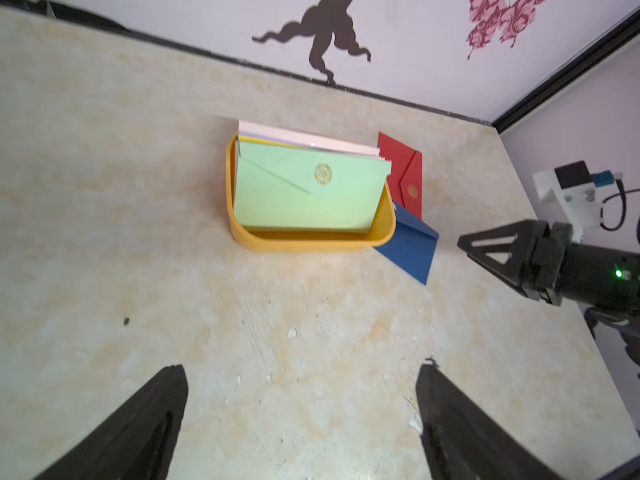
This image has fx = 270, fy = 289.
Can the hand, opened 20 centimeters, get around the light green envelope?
Yes
